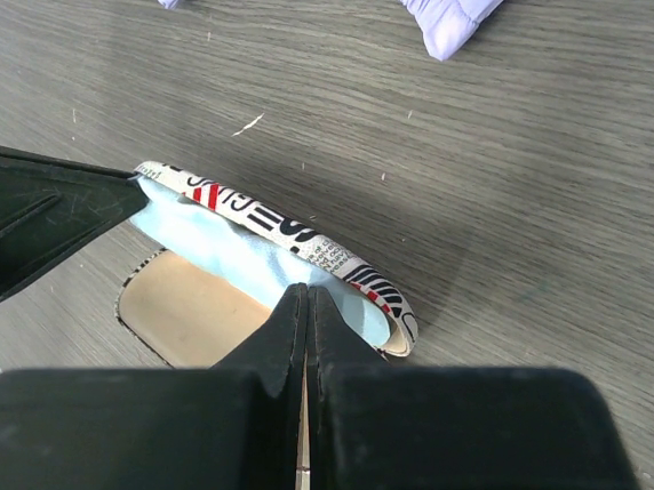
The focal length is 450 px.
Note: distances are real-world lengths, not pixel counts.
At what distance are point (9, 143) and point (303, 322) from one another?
438 mm

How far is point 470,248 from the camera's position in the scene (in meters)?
0.173

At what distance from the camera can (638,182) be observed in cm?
13.9

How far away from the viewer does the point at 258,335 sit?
99 millimetres

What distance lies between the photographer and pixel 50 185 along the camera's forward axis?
18.7 cm

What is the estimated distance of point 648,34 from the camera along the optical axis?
13.3cm

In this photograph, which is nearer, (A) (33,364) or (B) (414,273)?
(B) (414,273)

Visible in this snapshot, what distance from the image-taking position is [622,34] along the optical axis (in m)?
0.136

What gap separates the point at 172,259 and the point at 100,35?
6.81 inches

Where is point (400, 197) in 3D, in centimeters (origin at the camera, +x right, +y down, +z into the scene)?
(3.0, -2.0, 18.7)

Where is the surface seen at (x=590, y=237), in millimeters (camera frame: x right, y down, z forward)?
(87, -3, 149)

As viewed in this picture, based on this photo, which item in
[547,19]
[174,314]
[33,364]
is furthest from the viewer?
[33,364]

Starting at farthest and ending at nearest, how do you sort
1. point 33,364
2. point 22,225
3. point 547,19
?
1. point 33,364
2. point 22,225
3. point 547,19

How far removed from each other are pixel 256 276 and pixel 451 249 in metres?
0.076

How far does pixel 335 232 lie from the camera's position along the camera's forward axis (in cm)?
20.8

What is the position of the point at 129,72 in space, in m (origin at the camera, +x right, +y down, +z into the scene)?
(-0.127, -0.111, 0.284)

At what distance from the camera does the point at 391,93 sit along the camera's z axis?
7.17 inches

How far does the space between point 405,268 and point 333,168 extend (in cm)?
5.6

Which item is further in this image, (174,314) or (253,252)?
(174,314)

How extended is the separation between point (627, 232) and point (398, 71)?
0.327ft

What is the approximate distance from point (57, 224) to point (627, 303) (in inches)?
8.74

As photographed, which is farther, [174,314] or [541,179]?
[174,314]

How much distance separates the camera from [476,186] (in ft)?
0.552
